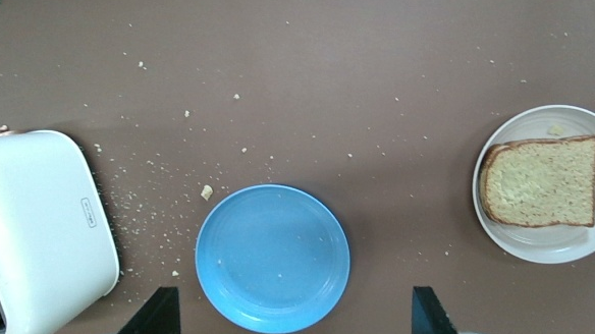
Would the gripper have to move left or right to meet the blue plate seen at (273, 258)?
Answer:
left
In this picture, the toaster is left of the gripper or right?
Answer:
left
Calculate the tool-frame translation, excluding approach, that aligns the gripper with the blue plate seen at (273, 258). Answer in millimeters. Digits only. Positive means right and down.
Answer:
(-54, 116)
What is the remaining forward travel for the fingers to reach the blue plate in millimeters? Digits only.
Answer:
346
